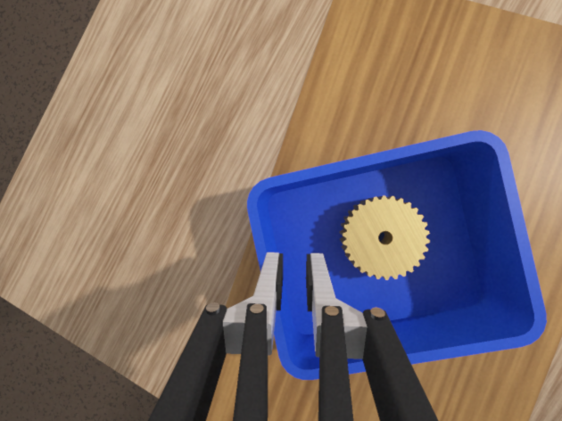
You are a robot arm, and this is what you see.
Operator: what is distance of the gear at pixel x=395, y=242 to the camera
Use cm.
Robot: 16.9 centimeters
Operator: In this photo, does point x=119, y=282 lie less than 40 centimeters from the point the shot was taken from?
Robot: yes
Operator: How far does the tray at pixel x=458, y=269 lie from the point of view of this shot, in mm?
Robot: 183 millimeters
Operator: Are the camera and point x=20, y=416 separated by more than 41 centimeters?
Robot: yes
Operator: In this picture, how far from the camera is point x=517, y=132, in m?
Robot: 0.183 meters
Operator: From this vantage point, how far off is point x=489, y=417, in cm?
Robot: 18.5 centimeters
